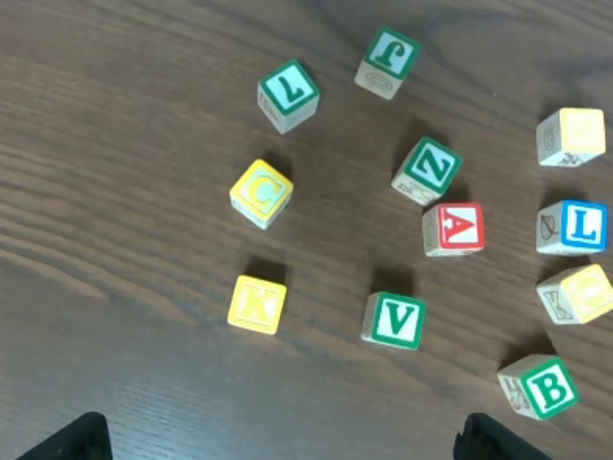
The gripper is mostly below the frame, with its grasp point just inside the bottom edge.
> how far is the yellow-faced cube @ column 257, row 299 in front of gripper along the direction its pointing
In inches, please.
7.7 inches
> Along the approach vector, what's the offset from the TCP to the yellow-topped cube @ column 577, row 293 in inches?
8.2 inches
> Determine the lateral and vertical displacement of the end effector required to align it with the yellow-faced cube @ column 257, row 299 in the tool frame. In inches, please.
0.5 inches left, 3.2 inches down
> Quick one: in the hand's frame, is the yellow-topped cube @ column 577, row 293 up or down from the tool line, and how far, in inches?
3.3 inches down
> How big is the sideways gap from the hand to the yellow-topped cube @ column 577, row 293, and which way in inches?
7.4 inches right
